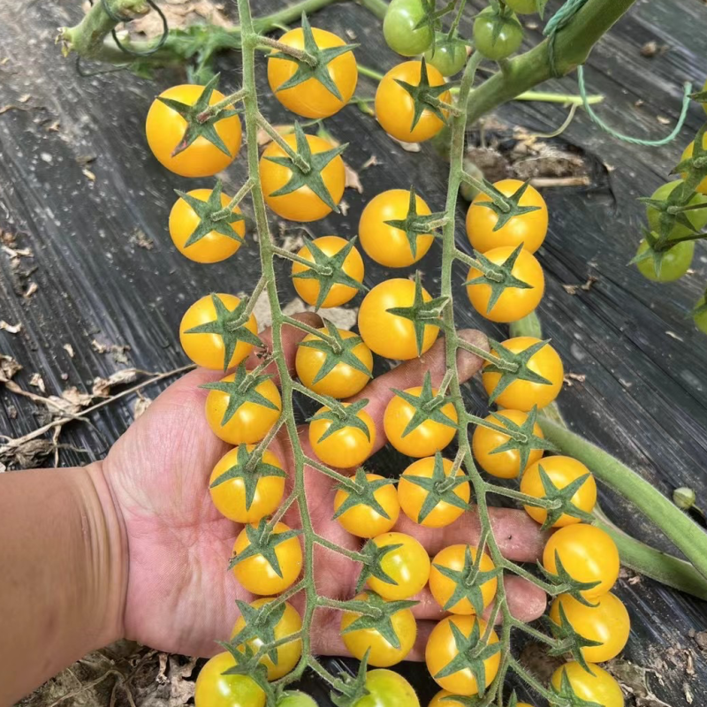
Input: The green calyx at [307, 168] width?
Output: The real-world width of the green calyx at [307, 168] is close to 3.0 centimeters.
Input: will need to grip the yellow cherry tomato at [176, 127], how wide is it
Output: Side to side, the width of the yellow cherry tomato at [176, 127] is about 3.1 centimeters.
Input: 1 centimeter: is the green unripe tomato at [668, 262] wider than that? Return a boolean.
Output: true
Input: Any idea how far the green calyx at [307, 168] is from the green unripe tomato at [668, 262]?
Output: Measured in 3D, the distance from the green calyx at [307, 168] to the green unripe tomato at [668, 262] is 15.2 centimeters.
